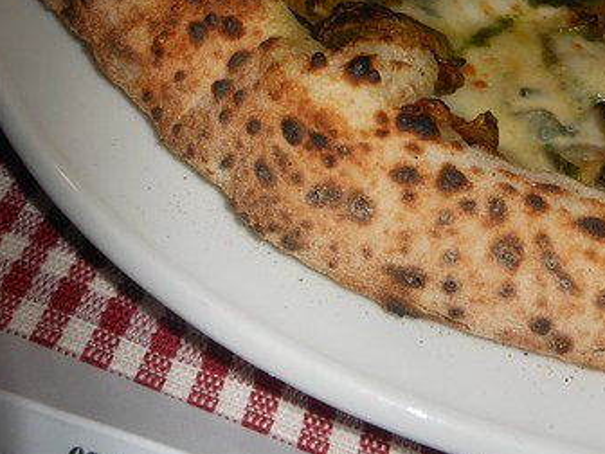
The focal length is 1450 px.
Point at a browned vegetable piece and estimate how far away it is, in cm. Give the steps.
Pixel: (391, 33)
Endpoints: (330, 15), (463, 63)
Size in the image = sqrt((463 - 330)^2 + (63 - 15)^2) = 141 px
True size ≈ 3.6 cm
Depth = focal length * true size / size in the image = 1450 * 3.6 / 141 = 37.0 cm
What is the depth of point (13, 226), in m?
0.370
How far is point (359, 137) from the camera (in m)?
0.336
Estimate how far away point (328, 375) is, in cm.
31.0
